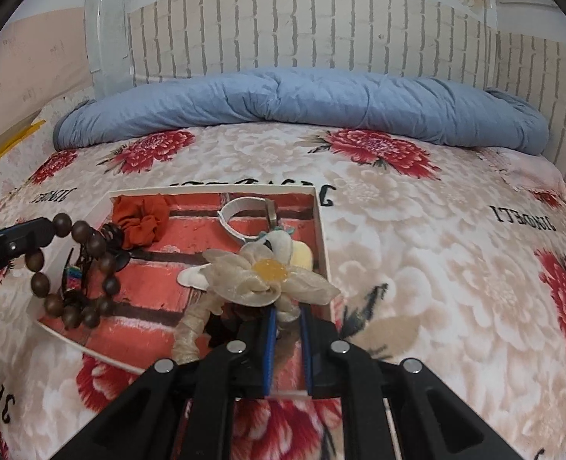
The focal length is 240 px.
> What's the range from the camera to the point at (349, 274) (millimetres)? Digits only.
234
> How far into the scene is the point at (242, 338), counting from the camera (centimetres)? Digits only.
8.3
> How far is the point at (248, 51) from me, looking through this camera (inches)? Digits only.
31.8
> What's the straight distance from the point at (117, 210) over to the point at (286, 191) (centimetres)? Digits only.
22.1
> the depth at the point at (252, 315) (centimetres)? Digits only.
10.8
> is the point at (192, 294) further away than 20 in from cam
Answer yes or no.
no
